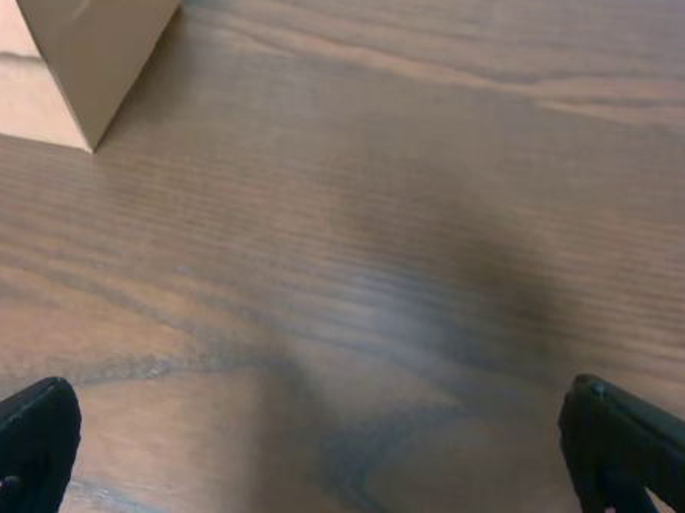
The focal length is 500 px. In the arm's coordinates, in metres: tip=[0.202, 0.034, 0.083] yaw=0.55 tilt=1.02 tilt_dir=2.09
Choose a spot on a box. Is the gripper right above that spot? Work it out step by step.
Box: pixel (2, 43)
Going straight down, the gripper lands at: (304, 486)
Error right in the image ~ -0.122 m
Error up in the image ~ 0.144 m
Image right, in the arm's axes = (cos(yaw), sin(yaw)) = (cos(0.55), sin(0.55)) = (0.853, 0.523)
Image up, in the arm's axes = (-sin(yaw), cos(yaw)) = (-0.523, 0.853)
Move = error right * image right + error up * image up = -0.122 * (0.853, 0.523) + 0.144 * (-0.523, 0.853) = (-0.179, 0.059) m
Target = tip + move = (0.202, 0.034) + (-0.179, 0.059) = (0.023, 0.093) m
Distance to move = sqrt((-0.179)**2 + 0.059**2) = 0.188 m
Lined up (within 0.02 m)? 0.188 >= 0.02, so no
